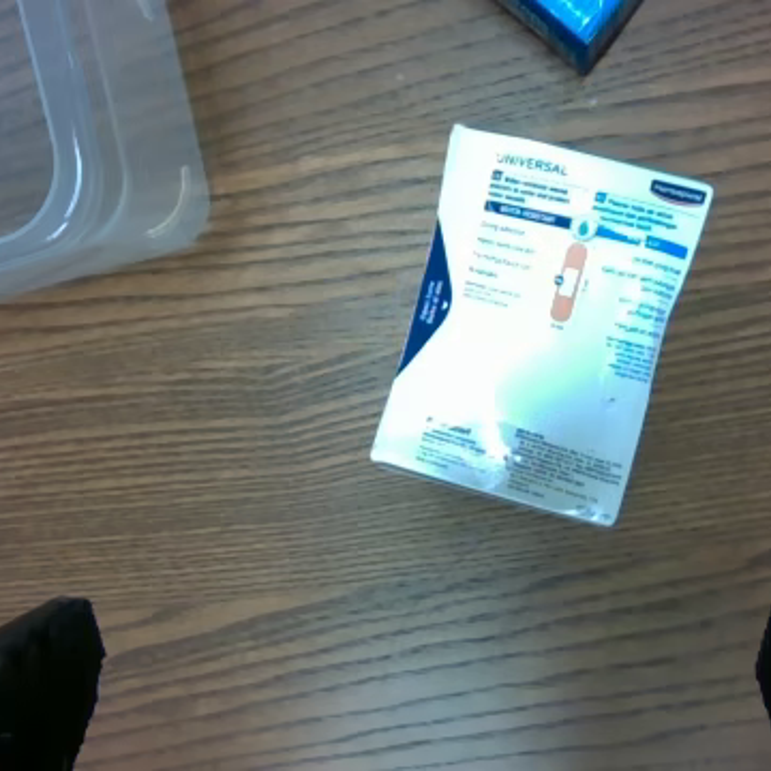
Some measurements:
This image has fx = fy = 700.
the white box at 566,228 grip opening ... 7.3 cm
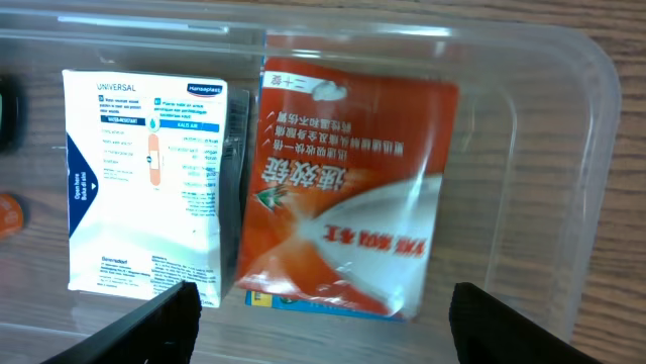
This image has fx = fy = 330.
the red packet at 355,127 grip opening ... 6.8 cm
